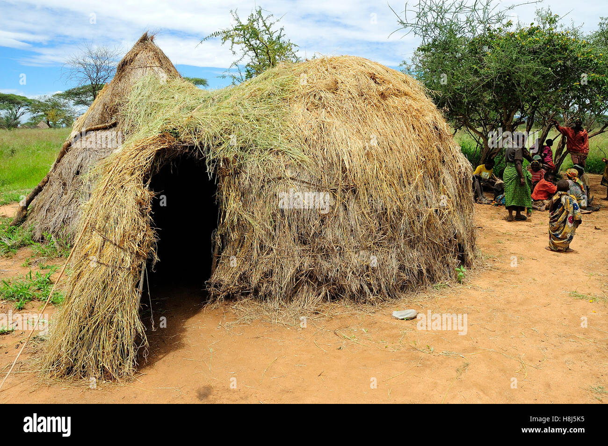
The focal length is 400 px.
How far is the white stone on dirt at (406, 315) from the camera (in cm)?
505.9
